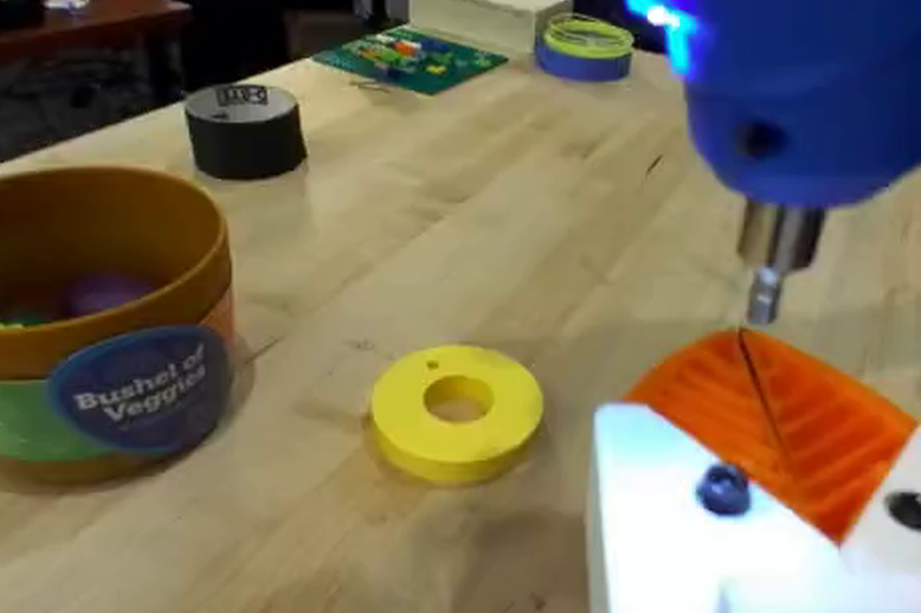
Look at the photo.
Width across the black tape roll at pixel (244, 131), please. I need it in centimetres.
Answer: Approximately 8.4 centimetres.
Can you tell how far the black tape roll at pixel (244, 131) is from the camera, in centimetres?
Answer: Approximately 57.0 centimetres.
